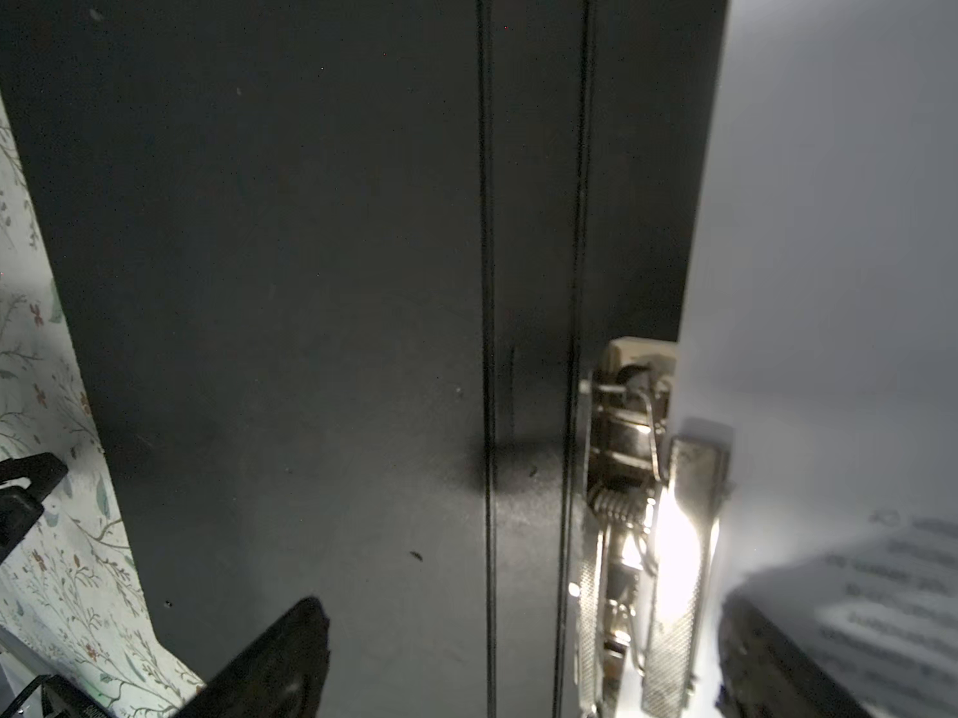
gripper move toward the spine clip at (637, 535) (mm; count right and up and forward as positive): [25, 17, 7]
